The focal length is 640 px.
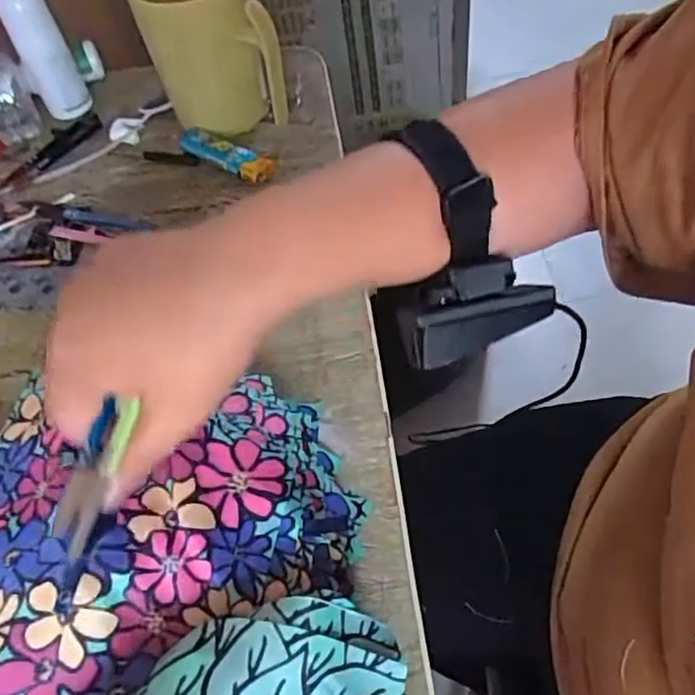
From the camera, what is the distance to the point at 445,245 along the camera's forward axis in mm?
287

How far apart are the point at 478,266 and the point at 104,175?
35.2cm

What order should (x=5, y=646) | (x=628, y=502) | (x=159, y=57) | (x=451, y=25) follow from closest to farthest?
(x=5, y=646) → (x=628, y=502) → (x=159, y=57) → (x=451, y=25)

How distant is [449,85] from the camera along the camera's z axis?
1552 millimetres

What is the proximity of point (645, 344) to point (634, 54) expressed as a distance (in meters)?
0.29

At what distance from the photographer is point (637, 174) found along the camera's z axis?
0.868 ft

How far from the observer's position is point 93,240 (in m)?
0.48

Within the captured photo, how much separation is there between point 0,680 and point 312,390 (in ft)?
0.70

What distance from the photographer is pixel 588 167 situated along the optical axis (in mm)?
288

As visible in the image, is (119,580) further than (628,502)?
No

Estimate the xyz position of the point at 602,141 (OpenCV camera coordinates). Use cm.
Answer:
(10.8, -8.4, 27.8)

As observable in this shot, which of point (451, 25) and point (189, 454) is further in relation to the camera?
point (451, 25)

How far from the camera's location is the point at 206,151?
0.52m

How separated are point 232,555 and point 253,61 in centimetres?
37.5

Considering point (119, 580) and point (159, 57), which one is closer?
point (119, 580)

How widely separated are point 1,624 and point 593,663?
28.4cm

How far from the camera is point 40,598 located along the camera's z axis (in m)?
0.25

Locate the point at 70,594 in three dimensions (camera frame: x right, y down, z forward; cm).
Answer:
(-11.0, 9.9, 25.2)

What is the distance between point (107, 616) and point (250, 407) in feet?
0.36

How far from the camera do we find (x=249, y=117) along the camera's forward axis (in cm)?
53.5

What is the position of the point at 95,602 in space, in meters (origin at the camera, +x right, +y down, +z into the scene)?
(-0.100, 0.102, 0.251)

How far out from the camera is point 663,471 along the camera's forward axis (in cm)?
26.8

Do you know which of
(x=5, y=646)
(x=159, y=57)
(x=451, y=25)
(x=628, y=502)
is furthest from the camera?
(x=451, y=25)
